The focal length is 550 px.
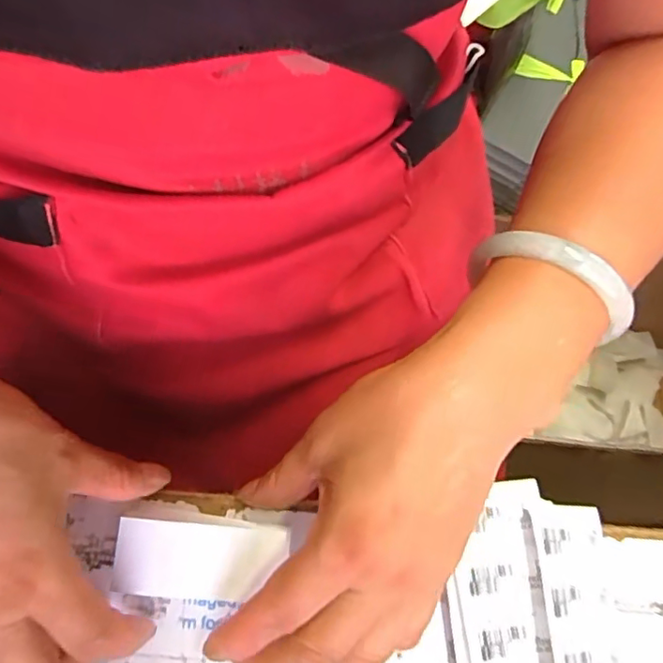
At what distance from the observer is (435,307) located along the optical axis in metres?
0.364

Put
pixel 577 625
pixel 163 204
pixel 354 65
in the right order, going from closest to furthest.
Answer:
1. pixel 354 65
2. pixel 163 204
3. pixel 577 625

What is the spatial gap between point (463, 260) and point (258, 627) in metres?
0.256

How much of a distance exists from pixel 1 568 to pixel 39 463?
0.121 ft

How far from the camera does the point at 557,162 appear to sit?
27.8 centimetres

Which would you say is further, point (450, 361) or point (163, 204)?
point (163, 204)

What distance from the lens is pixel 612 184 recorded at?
25.7cm

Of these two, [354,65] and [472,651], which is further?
[472,651]

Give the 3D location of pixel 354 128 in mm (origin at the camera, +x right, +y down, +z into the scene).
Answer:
(11, -107, 285)

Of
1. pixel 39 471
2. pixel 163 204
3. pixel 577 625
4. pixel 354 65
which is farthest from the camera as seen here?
pixel 577 625

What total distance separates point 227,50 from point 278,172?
0.083 m

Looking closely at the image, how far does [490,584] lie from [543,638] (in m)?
0.030

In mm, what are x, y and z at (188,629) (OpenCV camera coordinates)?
(-70, 141, 263)

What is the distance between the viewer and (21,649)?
0.197 metres

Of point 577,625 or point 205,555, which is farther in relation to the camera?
point 577,625

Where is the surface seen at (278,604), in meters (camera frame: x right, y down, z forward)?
(-0.022, 0.102, 0.212)

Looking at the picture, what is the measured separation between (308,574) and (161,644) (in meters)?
0.104

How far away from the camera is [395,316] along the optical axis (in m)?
0.354

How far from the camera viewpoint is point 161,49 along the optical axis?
0.176 m

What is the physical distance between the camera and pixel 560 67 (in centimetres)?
94.0

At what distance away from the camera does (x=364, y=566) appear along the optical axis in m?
0.204

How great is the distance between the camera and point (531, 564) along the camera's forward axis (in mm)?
288
